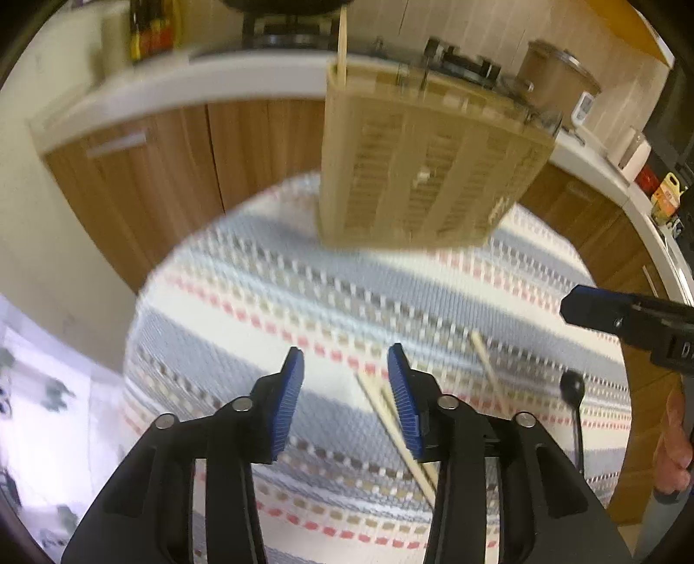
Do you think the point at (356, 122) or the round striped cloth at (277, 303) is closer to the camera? The point at (356, 122).
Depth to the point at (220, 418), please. Around 0.066 meters.
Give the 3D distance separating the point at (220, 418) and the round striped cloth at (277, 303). Around 0.140 meters.
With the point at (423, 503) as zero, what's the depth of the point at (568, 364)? Around 0.068 meters.
